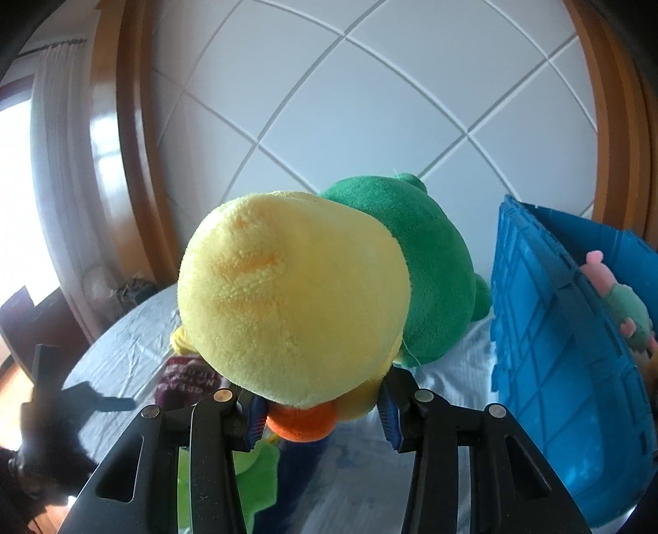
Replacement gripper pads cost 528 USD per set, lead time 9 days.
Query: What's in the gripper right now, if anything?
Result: The gripper is holding a yellow plush toy with an orange part.
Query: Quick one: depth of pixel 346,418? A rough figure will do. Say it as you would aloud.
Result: Ninety-one millimetres
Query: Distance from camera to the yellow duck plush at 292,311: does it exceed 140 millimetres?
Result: Nope
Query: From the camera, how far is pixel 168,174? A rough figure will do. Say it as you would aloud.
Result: Eight hundred nine millimetres
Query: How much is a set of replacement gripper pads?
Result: A set of replacement gripper pads costs 528 USD.
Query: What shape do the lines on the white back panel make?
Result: Diamonds
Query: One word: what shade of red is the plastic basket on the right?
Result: Blue
